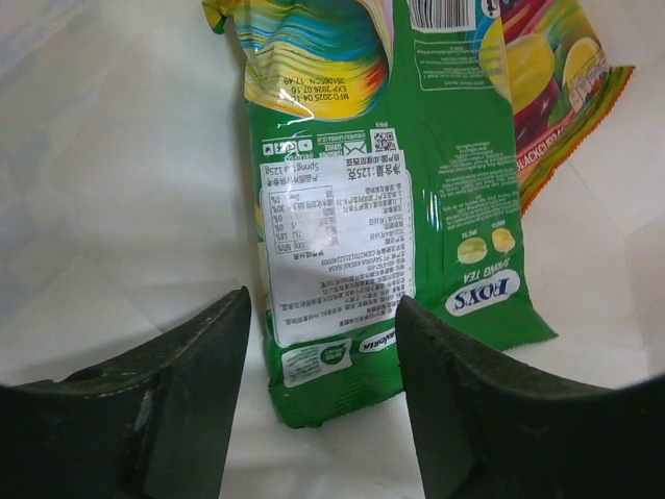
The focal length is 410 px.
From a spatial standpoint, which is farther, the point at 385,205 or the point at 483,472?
the point at 385,205

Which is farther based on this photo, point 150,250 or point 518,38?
point 518,38

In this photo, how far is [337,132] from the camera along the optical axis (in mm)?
142

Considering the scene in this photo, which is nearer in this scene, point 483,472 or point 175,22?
point 483,472

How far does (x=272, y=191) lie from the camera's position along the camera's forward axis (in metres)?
0.138

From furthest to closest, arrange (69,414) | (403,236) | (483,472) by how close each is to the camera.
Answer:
(403,236), (483,472), (69,414)

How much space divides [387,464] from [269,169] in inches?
5.25

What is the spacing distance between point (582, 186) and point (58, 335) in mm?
282

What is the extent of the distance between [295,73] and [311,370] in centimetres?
10.8

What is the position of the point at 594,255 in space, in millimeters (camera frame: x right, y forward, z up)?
(158, 247, -4)

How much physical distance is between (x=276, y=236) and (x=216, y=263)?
31 mm

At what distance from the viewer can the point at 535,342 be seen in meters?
0.204

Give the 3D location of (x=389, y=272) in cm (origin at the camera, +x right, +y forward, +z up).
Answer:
(2.2, 16.1, -0.9)

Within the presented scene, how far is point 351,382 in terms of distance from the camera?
0.542 feet

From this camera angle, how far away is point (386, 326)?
164 millimetres

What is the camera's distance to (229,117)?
0.546 feet

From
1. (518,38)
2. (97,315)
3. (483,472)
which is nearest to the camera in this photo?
(483,472)

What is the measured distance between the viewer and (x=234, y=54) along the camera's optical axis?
171mm

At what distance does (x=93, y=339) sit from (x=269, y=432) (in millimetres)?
73

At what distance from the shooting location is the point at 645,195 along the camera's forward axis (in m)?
0.261

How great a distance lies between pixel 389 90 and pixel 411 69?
1.5 centimetres

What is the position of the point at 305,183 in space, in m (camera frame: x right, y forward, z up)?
(-0.009, 0.140, 0.022)

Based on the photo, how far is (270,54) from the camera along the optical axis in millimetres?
134
